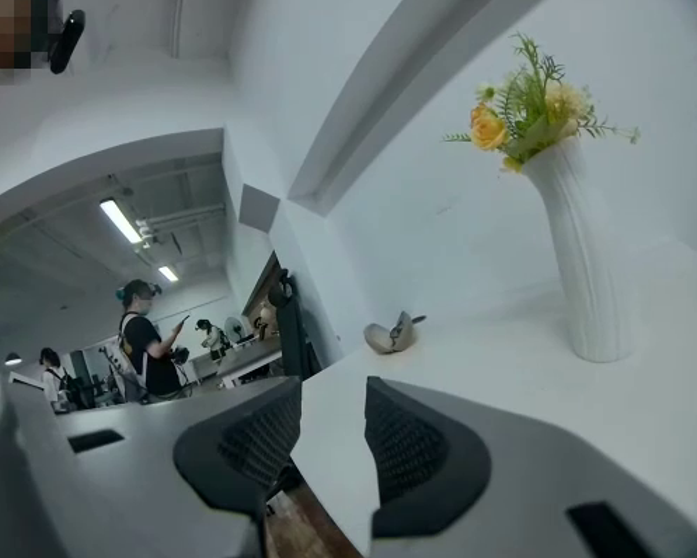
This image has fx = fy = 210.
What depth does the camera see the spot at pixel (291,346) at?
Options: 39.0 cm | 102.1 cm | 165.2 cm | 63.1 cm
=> 102.1 cm
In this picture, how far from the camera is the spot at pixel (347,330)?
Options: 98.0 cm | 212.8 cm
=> 98.0 cm
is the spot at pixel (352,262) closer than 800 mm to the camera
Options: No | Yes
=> No
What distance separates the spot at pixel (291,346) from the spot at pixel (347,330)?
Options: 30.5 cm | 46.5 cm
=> 30.5 cm
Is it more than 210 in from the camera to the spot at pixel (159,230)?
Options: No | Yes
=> No
